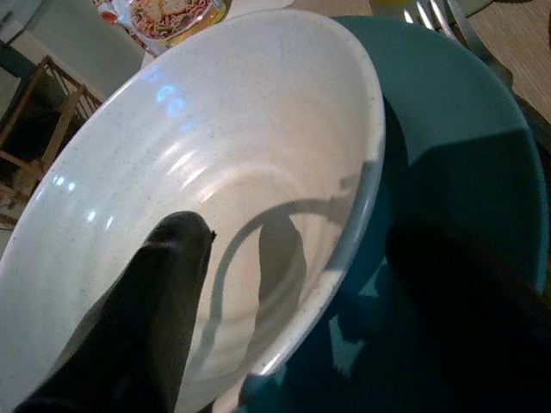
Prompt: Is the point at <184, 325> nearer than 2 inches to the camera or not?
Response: no

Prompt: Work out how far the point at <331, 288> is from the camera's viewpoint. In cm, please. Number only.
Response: 6.9

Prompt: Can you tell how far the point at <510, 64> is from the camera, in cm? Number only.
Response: 14.1

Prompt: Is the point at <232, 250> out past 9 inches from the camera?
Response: no

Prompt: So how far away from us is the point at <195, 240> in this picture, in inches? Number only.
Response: 3.6

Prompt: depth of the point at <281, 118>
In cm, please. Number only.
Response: 15.1

